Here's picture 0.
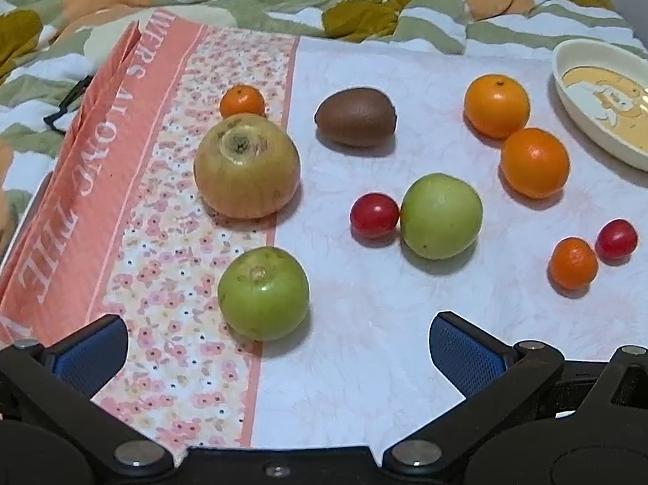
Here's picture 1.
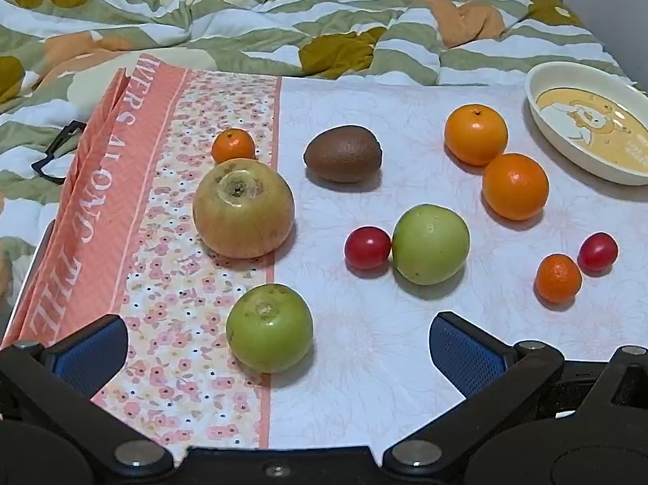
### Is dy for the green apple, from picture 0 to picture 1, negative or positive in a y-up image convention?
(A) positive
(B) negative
(B) negative

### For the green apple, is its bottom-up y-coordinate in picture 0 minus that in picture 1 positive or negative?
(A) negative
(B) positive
(B) positive

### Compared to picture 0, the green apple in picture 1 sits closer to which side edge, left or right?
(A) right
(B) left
(B) left

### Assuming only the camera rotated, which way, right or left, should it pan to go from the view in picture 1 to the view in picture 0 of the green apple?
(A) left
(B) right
(A) left

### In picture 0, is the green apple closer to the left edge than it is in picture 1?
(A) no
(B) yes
(A) no

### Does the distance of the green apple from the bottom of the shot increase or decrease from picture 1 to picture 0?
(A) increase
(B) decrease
(A) increase

